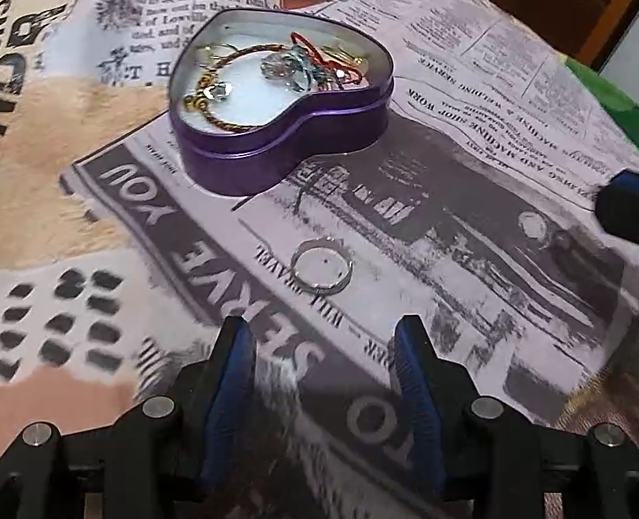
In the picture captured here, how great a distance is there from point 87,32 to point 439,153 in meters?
0.193

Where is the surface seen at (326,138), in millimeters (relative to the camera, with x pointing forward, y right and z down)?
(174, 3, -51)

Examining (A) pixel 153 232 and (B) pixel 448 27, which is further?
(B) pixel 448 27

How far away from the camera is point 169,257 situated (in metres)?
0.143

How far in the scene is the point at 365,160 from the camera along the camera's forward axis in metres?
0.179

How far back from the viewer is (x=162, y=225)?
0.151m

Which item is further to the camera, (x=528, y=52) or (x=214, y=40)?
(x=528, y=52)

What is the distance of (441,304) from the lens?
14.5 centimetres

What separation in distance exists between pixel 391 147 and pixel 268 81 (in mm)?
63

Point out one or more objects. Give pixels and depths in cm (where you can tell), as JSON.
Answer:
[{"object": "silver ring", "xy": [319, 264]}, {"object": "purple heart-shaped tin", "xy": [282, 144], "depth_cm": 15.7}]

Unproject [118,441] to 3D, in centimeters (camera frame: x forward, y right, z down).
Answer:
(6.7, -3.7, 3.5)

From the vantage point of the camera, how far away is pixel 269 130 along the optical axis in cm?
14.8

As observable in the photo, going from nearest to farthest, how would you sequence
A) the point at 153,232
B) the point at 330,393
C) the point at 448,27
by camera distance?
the point at 330,393 → the point at 153,232 → the point at 448,27

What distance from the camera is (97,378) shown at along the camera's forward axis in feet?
0.329

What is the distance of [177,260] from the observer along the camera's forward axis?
0.475ft

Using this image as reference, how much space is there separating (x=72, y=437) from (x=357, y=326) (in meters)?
0.095

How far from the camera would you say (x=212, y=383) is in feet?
0.284

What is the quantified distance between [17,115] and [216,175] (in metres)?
0.107
